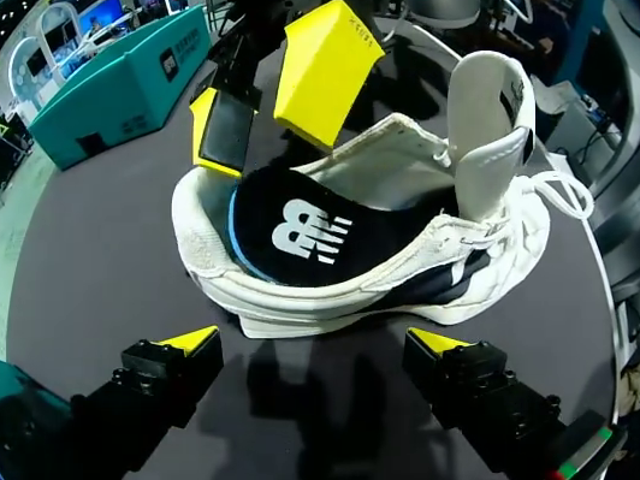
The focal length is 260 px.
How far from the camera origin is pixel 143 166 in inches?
10.78

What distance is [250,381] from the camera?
0.164 metres

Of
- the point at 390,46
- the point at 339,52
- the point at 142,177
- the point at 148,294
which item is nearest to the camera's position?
the point at 339,52

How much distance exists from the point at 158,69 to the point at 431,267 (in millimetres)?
439

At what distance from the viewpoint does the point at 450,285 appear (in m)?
0.133

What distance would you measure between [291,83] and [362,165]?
8.6cm

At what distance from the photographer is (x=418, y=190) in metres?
0.158

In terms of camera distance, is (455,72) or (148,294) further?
(148,294)

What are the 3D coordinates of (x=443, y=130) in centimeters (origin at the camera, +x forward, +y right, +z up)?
(28.7, 16.3, 14.6)

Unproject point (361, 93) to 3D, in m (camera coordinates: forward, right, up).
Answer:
(0.326, 0.060, 0.215)

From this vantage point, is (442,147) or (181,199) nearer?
(181,199)

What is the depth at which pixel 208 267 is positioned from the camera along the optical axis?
3.99 inches

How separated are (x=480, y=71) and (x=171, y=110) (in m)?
0.437

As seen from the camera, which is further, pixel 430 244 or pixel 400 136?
pixel 400 136

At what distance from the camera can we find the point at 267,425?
0.148 metres

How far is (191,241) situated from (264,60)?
466mm

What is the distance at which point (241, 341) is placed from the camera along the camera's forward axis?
179 mm

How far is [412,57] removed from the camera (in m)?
0.414

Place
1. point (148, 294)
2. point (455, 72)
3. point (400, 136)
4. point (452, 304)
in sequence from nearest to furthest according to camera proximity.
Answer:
point (455, 72)
point (400, 136)
point (452, 304)
point (148, 294)

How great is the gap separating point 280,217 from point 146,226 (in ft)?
0.664

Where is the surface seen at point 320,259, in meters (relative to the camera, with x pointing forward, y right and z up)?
(0.128, 0.000, -0.010)

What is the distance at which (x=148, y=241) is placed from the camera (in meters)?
0.221
